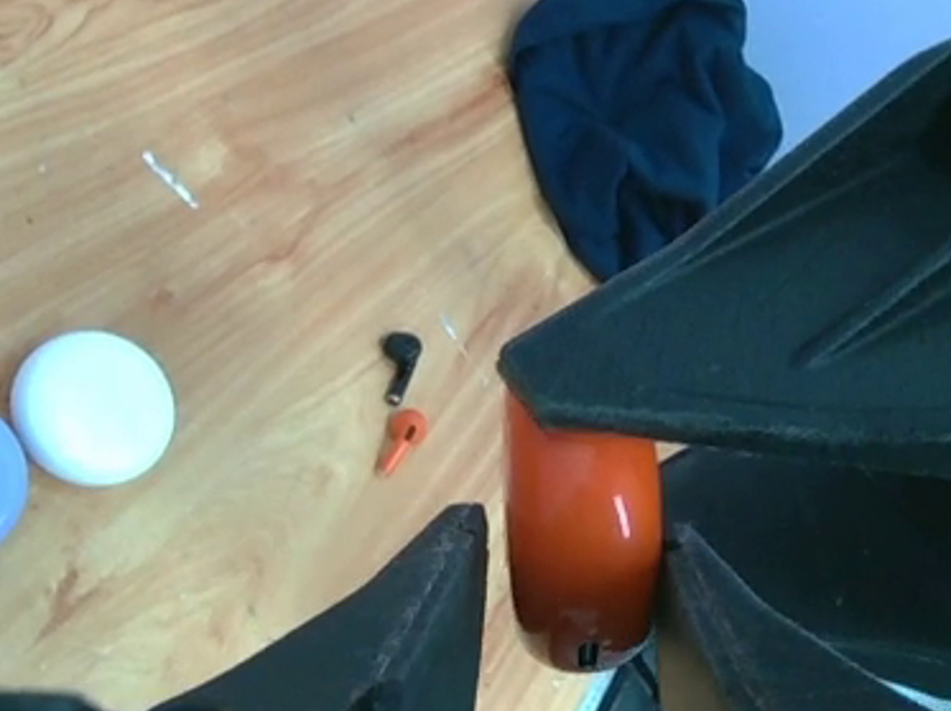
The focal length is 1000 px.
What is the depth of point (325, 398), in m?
0.401
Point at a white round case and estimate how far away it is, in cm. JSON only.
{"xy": [93, 406], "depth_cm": 30.5}
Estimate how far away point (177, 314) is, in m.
0.358
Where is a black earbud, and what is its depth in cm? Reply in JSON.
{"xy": [401, 363], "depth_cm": 43.3}
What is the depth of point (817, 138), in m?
0.132
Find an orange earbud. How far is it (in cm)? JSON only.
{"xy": [399, 444], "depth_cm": 42.0}
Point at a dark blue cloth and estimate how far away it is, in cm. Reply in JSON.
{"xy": [641, 80], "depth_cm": 57.1}
